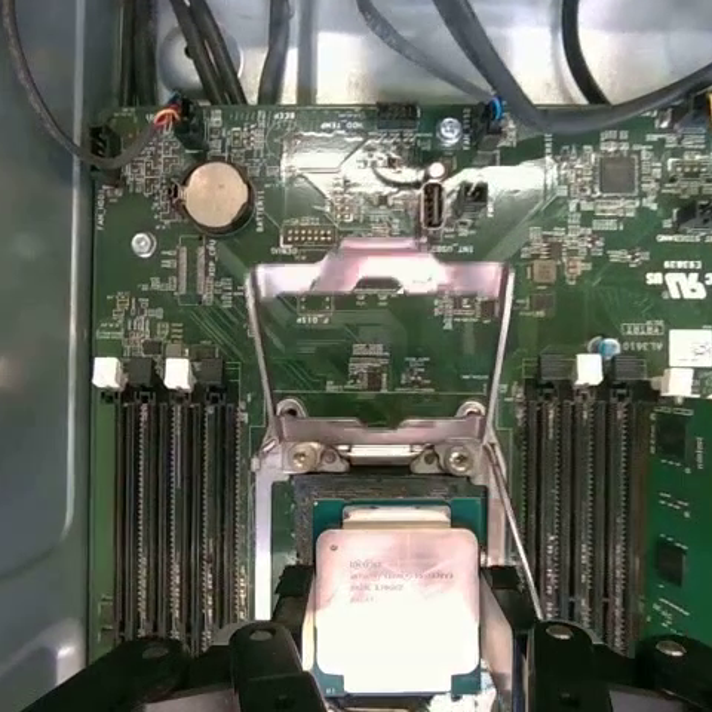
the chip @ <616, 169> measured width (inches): 0.4
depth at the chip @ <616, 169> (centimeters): 17.9
